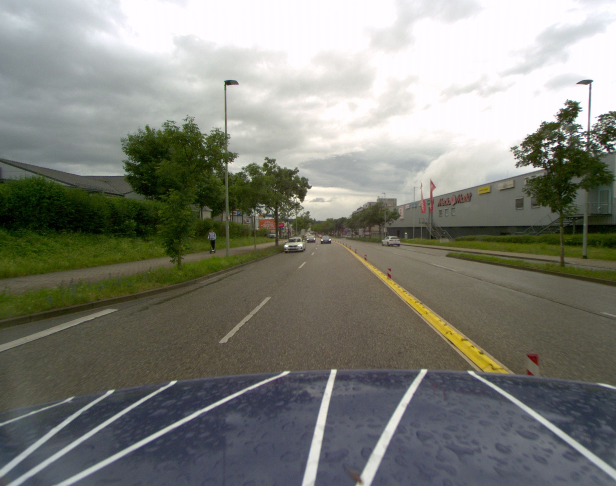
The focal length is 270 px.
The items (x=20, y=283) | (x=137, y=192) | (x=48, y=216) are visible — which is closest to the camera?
(x=20, y=283)

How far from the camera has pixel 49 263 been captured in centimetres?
1363

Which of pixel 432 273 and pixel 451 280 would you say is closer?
pixel 451 280

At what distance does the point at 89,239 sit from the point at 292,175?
17781 mm

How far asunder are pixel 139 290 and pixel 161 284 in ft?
2.76

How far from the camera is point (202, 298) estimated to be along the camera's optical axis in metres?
7.90

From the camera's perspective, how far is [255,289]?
8.85 m

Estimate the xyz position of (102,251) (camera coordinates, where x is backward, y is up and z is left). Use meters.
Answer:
(-15.87, -0.43, 11.08)

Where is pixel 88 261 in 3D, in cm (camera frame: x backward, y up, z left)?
(-1385, -83, 1027)

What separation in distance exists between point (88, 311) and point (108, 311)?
0.42 meters

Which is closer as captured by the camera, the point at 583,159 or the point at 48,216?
the point at 583,159

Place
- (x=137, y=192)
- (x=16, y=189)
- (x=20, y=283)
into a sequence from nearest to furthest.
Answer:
(x=20, y=283) < (x=16, y=189) < (x=137, y=192)

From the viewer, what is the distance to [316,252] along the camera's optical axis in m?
24.9

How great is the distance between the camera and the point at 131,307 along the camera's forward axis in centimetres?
731

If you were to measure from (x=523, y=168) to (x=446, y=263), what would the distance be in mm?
6197

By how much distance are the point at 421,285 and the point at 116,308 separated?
8.30m

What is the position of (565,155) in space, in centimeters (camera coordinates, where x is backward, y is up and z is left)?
(-869, 316, -940)

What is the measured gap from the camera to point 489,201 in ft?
131

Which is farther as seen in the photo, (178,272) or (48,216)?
(48,216)

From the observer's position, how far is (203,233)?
1282 inches

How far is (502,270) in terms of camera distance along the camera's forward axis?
39.2 ft

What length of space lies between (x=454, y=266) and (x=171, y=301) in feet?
41.3

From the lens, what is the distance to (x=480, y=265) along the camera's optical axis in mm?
13214
